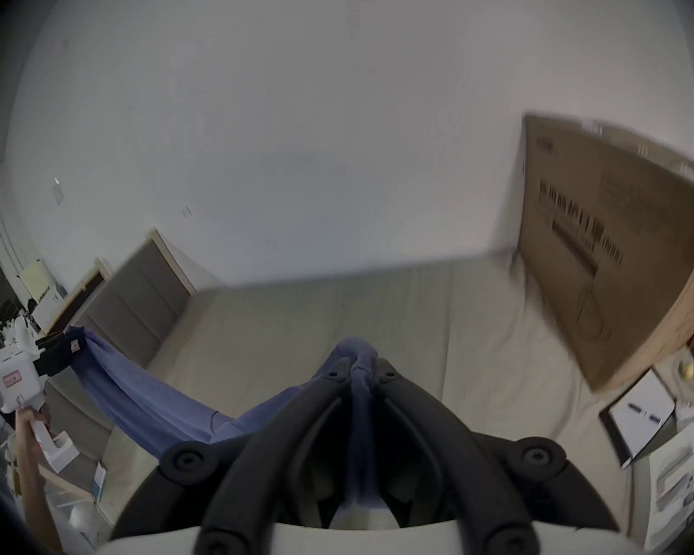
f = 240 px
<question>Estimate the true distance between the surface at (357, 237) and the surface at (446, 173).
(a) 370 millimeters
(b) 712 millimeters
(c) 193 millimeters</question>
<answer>a</answer>
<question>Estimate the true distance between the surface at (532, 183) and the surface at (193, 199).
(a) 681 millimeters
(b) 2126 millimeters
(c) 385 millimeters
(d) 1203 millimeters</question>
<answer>d</answer>
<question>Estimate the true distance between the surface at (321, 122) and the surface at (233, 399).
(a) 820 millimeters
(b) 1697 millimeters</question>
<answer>a</answer>
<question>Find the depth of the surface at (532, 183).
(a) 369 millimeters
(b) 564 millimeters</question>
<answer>b</answer>
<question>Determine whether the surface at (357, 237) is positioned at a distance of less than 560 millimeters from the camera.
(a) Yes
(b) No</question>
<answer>b</answer>
